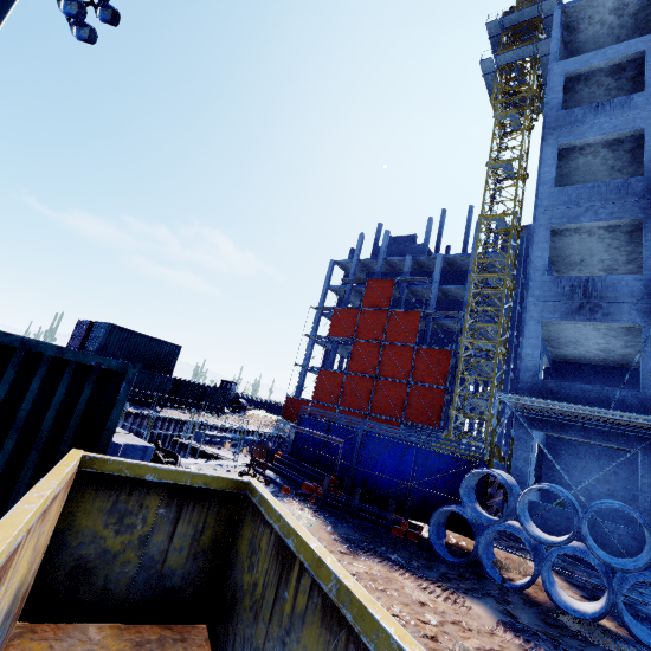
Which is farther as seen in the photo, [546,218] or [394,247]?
[394,247]

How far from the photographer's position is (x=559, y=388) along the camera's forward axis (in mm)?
12944

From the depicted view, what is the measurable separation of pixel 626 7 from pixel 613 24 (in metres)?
0.81

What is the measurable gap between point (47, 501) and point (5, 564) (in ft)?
2.33

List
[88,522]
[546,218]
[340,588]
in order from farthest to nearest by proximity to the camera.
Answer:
[546,218] > [88,522] > [340,588]

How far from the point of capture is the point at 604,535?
11200 mm

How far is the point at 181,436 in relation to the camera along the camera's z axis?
89.2ft

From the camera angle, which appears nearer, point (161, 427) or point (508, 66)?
point (161, 427)

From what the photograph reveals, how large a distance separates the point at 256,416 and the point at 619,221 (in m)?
36.8

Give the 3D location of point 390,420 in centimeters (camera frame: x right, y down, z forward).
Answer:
(673, 976, 3952)

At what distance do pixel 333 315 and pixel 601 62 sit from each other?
35.8 metres

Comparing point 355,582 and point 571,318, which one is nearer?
point 355,582

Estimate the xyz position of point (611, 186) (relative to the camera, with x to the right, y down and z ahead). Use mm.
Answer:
(10933, -5336, 13954)

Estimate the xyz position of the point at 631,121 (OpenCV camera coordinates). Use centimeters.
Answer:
(1207, -807, 1426)

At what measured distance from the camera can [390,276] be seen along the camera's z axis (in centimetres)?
5267

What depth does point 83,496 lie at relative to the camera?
149 inches

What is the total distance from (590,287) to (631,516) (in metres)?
11.2

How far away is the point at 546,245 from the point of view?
576 inches

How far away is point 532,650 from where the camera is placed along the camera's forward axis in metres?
6.05

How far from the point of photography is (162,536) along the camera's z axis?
4.02 metres

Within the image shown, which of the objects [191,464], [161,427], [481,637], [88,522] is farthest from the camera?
[161,427]

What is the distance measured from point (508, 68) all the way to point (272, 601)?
1631 inches

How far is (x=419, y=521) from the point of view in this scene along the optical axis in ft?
36.5
